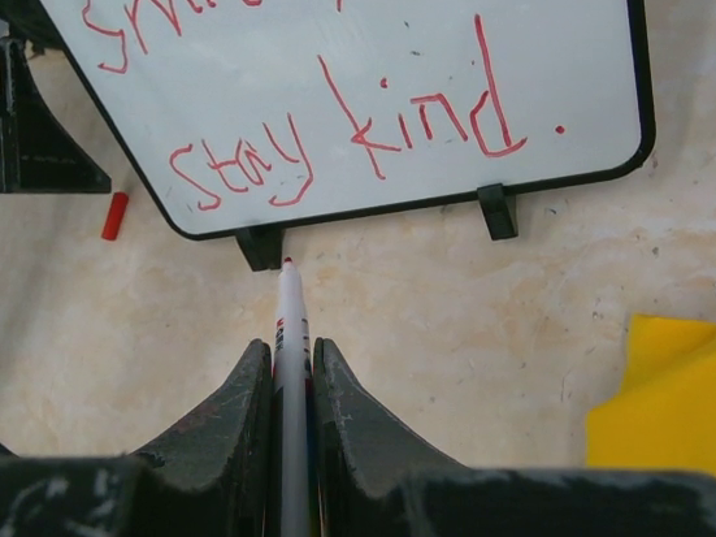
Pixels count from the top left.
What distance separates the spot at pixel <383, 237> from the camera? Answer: It's about 35.0 cm away.
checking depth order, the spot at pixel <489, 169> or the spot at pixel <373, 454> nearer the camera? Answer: The spot at pixel <373, 454> is the nearer one.
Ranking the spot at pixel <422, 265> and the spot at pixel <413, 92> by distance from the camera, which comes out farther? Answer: That would be the spot at pixel <422, 265>.
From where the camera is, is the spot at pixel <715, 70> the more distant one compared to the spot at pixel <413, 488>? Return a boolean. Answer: True
